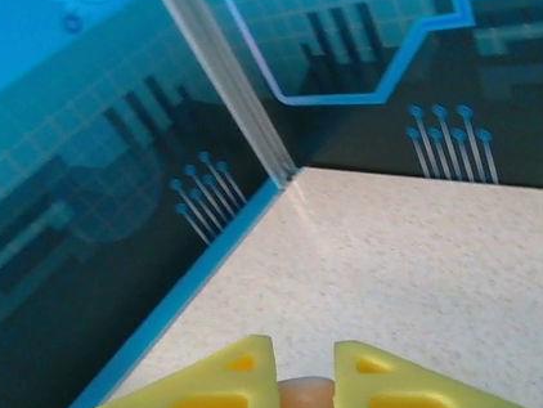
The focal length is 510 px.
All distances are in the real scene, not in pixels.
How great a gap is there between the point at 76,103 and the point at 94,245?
0.705ft

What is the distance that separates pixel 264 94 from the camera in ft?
2.97

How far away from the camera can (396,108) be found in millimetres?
729

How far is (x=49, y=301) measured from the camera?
2.476ft

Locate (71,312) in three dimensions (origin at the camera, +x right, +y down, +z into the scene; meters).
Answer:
(-0.299, 0.161, 0.779)

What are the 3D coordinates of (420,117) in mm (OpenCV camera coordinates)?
(215, -124, 712)

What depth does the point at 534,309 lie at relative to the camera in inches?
21.22

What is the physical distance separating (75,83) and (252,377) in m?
0.75

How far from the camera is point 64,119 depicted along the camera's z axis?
736 mm

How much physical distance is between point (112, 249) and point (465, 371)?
545 millimetres

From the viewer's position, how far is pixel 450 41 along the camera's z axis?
0.59 m

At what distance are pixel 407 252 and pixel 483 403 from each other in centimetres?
64.2

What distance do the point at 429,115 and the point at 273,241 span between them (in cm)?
32.5

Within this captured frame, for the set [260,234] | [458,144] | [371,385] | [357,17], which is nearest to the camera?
[371,385]

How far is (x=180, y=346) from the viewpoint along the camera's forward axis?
763 millimetres

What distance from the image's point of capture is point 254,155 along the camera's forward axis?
985mm

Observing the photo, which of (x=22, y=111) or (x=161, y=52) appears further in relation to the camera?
(x=161, y=52)

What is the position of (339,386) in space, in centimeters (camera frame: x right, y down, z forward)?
(1.0, 2.6, 7.3)

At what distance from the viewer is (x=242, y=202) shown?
0.98m

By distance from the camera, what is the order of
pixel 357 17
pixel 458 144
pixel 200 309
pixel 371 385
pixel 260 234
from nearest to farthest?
pixel 371 385, pixel 357 17, pixel 458 144, pixel 200 309, pixel 260 234

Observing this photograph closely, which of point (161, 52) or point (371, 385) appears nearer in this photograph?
point (371, 385)

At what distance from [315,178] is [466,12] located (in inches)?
17.05

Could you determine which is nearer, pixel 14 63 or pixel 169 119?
pixel 14 63
